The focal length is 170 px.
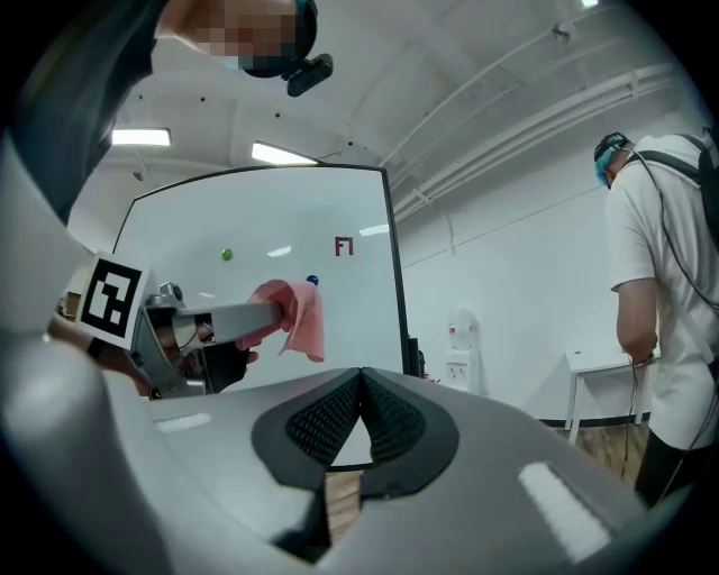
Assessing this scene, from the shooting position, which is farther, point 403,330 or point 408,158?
point 408,158

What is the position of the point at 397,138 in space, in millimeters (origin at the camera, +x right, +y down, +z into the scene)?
(509, -2121, 1964)

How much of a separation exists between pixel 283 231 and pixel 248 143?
2681 millimetres

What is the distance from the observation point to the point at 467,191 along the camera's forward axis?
185.8 cm

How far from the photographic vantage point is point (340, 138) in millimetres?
1940

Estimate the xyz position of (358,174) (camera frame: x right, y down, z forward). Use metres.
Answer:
(-0.009, -0.376, 0.513)

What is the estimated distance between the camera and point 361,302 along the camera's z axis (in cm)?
40.2

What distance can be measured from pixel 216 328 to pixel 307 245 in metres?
0.341

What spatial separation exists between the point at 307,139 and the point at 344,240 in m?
2.538

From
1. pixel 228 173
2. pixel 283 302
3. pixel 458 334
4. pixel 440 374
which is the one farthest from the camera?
pixel 440 374

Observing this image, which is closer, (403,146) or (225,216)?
(225,216)

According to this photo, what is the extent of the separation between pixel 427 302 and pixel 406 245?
1056 mm

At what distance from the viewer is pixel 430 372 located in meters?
2.167

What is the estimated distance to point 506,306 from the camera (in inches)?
56.84

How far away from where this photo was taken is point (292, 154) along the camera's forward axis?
53.86 inches

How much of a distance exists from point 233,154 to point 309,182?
277.1cm

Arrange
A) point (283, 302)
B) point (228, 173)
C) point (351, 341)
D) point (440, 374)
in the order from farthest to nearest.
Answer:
point (440, 374)
point (228, 173)
point (351, 341)
point (283, 302)

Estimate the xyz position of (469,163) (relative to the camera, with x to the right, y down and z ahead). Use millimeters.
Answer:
(1116, -1279, 1366)

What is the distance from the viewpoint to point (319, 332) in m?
0.172

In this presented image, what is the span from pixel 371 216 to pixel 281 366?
0.457 metres

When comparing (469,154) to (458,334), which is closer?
(469,154)

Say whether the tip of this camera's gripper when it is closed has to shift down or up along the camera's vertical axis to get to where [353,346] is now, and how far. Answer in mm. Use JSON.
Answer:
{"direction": "down", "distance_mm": 84}

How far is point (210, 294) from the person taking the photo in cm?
35.6

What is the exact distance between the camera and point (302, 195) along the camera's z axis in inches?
18.21

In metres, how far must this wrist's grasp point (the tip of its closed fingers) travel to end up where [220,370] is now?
0.143

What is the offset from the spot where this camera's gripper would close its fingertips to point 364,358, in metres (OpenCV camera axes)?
(0.014, 0.113, 0.263)

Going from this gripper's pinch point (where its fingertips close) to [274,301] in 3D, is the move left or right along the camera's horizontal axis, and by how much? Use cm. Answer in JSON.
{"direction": "left", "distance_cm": 8.4}
